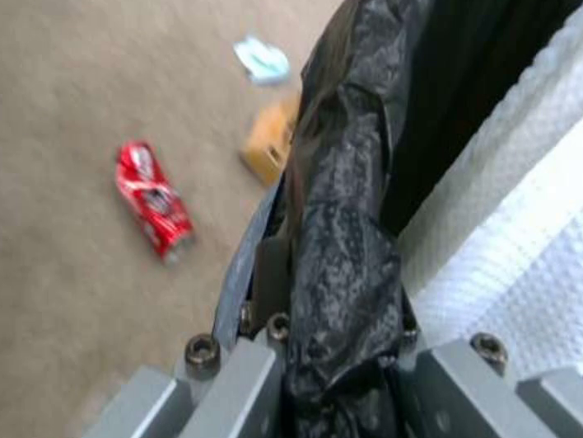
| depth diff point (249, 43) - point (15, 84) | 11.6 inches |
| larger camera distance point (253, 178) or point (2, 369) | Point (253, 178) |
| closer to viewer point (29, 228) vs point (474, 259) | Point (474, 259) |
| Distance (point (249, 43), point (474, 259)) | 31.7 inches |
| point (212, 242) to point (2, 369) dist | 11.7 inches |
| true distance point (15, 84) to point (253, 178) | 15.0 inches |
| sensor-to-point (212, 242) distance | 25.0 inches |
